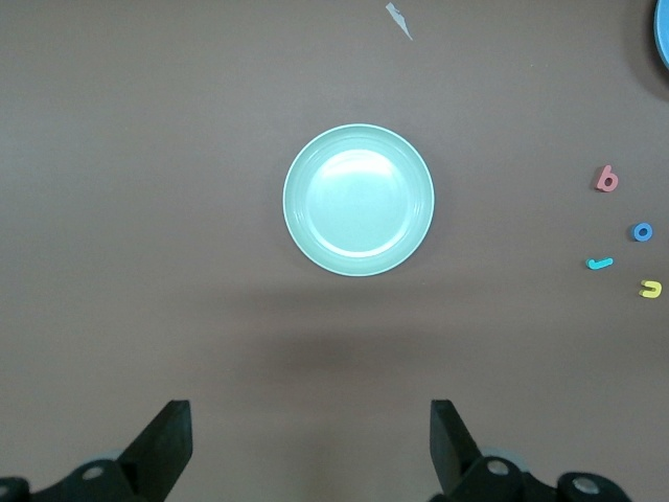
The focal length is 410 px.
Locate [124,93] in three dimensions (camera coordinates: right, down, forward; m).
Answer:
(-0.285, -0.217, 0.538)

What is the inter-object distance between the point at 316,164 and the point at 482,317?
31.5 centimetres

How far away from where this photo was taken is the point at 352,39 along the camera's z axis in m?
0.524

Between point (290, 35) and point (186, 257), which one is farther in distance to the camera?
point (186, 257)

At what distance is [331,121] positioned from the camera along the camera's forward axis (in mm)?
540

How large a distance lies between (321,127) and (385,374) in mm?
360

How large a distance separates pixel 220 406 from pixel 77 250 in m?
0.303

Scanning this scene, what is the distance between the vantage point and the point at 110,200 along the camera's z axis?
559mm

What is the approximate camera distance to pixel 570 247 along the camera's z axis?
1.830ft

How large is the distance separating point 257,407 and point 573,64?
2.106 ft

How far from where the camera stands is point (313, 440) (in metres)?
0.605

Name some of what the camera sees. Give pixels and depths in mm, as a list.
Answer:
- green plate (359,200): 550 mm

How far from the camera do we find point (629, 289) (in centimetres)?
56.4

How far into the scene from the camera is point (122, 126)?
544 mm

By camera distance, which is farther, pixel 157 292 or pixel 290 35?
pixel 157 292

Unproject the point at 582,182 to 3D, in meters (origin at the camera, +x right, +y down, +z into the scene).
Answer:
(0.332, -0.099, 0.545)

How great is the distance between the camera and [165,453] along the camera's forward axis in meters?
0.128
